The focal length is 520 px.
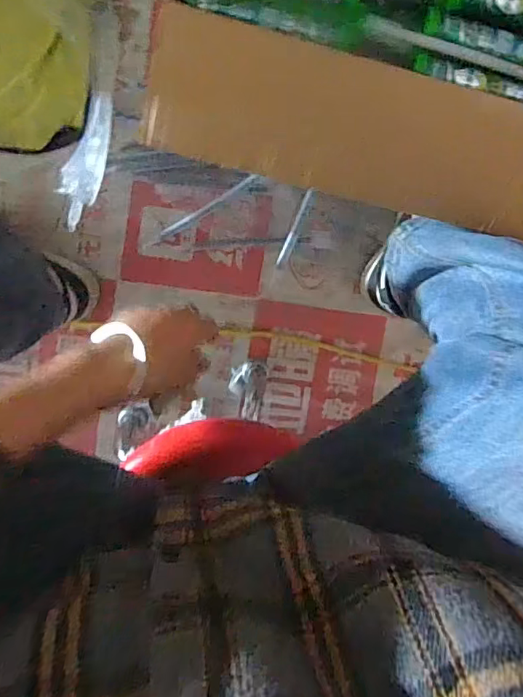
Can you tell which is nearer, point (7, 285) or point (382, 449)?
point (382, 449)

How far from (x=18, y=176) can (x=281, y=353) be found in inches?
17.73

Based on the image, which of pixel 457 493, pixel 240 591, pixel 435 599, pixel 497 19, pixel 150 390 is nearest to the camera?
pixel 435 599

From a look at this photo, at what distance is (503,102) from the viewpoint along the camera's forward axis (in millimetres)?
479

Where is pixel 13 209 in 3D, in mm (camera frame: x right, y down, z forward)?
(-345, -205, 725)

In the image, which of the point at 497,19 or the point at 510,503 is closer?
the point at 510,503

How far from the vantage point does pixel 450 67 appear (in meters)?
0.491

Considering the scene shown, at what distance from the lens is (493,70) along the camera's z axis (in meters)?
0.493

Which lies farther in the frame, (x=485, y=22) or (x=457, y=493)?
(x=485, y=22)

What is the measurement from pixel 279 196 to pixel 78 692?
57.3 cm

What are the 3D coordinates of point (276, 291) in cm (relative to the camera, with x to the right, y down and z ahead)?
(2.5, -9.3, 75.7)

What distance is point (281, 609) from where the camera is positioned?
0.294 m

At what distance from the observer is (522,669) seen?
0.767 ft

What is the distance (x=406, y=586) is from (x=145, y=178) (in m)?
0.603

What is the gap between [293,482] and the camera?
1.766 feet

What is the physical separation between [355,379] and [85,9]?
641 millimetres

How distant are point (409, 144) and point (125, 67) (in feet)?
1.279

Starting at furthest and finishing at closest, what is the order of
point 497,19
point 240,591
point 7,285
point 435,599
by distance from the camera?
point 7,285 > point 497,19 > point 240,591 > point 435,599

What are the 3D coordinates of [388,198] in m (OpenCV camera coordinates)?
(0.145, -0.175, 0.554)

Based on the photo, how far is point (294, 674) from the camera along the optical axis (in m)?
0.265

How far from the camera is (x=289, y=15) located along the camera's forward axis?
1.523ft

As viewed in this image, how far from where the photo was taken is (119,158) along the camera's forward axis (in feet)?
2.249

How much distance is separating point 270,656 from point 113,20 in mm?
670
